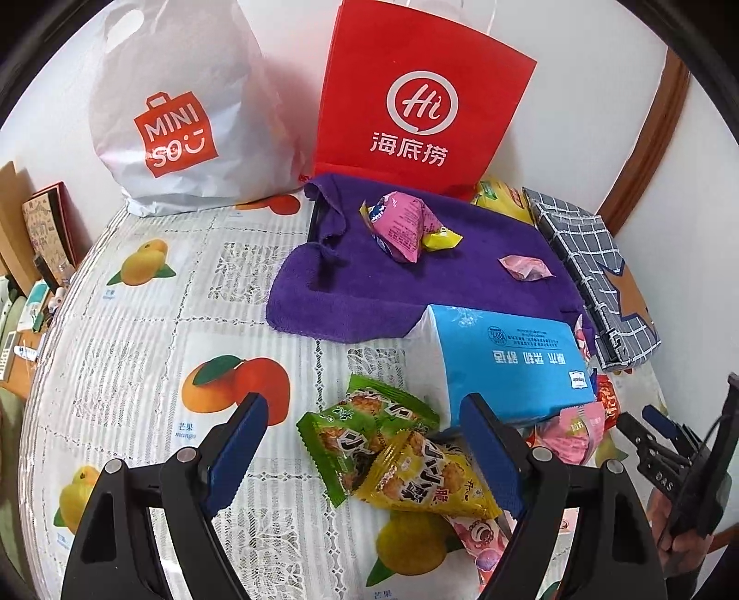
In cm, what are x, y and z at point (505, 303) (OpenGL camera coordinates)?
(16.2, 1.9, -29.6)

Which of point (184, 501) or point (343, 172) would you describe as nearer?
point (184, 501)

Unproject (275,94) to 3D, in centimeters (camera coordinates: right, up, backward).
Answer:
(-10.5, 26.9, -24.5)

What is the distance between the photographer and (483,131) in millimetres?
272

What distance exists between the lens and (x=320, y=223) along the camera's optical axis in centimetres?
27.5

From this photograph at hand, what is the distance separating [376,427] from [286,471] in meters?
0.071

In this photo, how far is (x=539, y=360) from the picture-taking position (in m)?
0.180

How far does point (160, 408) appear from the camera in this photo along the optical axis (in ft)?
0.527

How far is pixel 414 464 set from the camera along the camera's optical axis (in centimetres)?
13.3

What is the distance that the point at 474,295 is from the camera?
291 mm

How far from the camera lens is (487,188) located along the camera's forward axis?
0.382 m

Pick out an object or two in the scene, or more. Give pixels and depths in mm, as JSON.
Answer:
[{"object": "pink pouch", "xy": [402, 226], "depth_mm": 246}, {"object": "small pink candy", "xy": [527, 268], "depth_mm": 312}, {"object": "green packet", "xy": [365, 429], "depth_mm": 144}, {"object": "yellow packet", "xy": [425, 480], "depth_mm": 132}]

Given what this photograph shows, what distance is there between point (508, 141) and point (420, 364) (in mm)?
460

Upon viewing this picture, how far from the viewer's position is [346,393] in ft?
0.666

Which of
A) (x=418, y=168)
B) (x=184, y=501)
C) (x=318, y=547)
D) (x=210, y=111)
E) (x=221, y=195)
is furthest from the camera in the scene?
(x=418, y=168)

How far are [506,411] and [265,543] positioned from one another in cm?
17.3

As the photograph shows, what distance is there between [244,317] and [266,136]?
20.4 centimetres

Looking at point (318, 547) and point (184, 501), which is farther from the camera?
point (318, 547)
